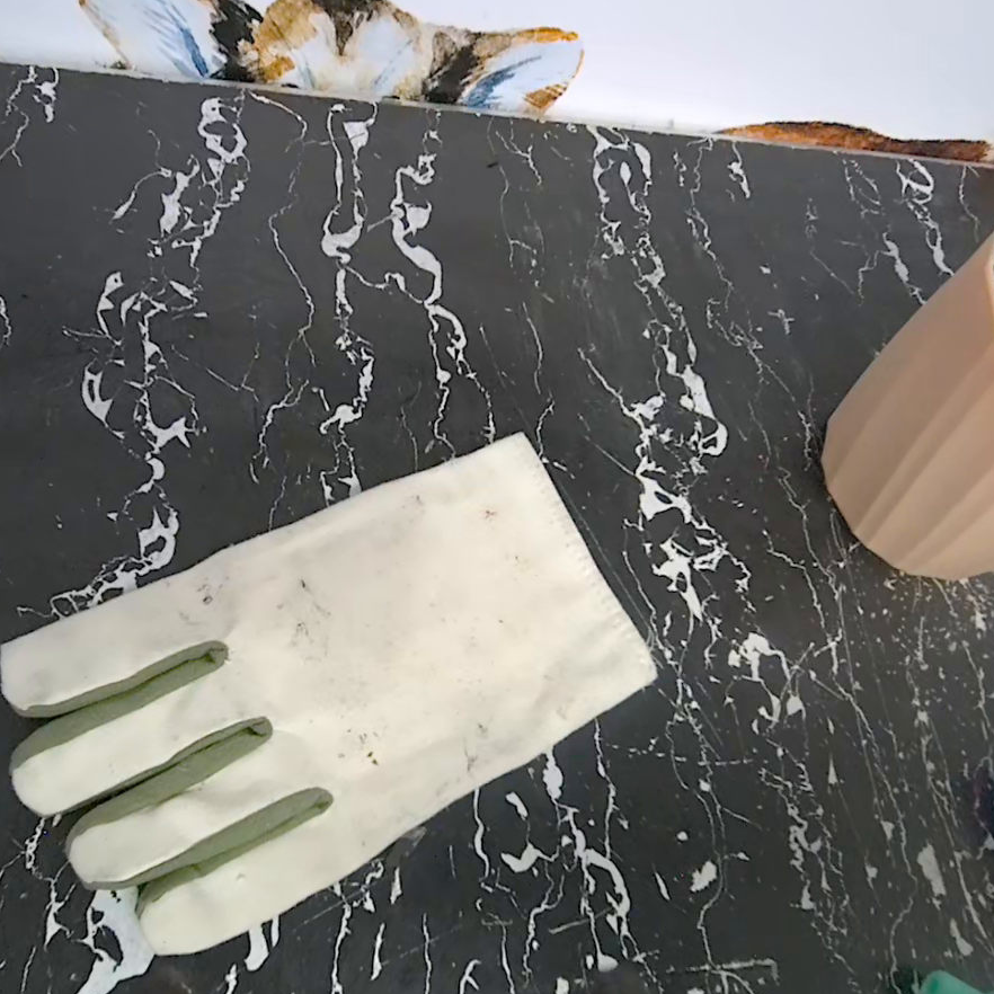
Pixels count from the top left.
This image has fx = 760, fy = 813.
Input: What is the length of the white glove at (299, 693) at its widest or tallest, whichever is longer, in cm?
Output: 23.2 centimeters.
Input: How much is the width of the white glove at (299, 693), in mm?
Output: 134 millimeters.
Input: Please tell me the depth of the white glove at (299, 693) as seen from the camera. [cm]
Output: 31.0 centimeters.
